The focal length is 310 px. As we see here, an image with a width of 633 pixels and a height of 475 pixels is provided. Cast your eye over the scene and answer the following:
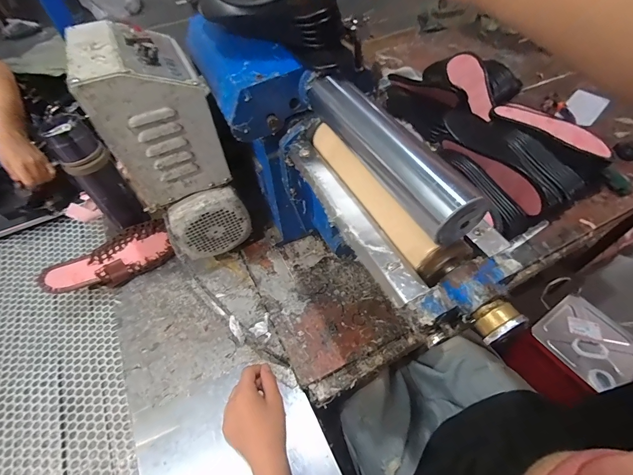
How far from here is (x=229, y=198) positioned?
53.0 centimetres

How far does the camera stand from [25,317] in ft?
1.952

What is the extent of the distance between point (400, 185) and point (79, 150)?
53.0 centimetres

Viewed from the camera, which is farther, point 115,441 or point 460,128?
point 460,128

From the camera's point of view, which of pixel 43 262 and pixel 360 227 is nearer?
pixel 360 227

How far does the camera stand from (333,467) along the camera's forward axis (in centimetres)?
42.5

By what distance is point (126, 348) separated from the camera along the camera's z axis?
1.708 feet

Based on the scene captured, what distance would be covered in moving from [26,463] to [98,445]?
0.103m

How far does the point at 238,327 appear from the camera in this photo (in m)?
0.505

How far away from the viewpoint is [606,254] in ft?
4.421

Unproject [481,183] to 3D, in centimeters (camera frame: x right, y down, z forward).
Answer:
(32.4, -10.5, 62.1)

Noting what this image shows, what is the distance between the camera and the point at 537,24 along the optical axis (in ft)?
0.953

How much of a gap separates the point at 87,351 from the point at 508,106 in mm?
1007

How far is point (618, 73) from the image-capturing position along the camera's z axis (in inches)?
10.70

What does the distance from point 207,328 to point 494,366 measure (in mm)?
519

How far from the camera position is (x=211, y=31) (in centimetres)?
46.3

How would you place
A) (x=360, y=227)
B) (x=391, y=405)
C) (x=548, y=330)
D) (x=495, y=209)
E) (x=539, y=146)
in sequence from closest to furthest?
(x=360, y=227)
(x=391, y=405)
(x=495, y=209)
(x=539, y=146)
(x=548, y=330)

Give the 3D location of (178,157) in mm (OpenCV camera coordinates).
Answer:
(-205, -119, 460)

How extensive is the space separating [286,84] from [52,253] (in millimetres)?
671

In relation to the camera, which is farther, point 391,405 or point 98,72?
point 391,405

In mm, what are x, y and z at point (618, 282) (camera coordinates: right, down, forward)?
(1301, 192, 1372)

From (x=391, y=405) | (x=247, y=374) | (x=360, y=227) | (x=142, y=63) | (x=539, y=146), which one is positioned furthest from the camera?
(x=539, y=146)

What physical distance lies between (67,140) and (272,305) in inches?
16.93
